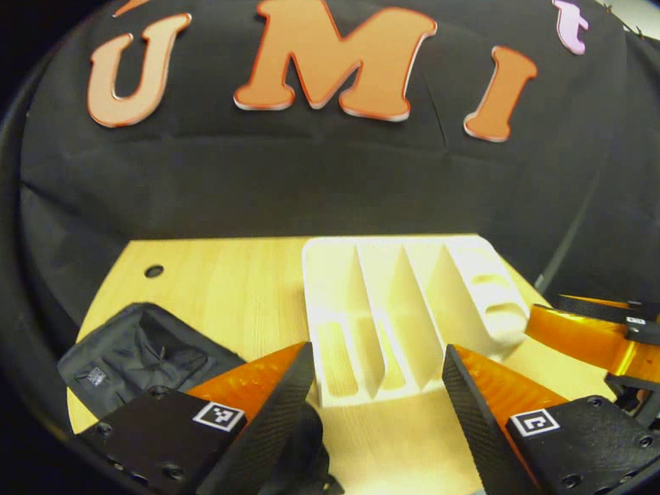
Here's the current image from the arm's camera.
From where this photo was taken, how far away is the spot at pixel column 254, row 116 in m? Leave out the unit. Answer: 0.482
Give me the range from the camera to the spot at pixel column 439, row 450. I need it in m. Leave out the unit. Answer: 0.273
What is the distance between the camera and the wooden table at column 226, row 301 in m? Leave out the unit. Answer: 0.526
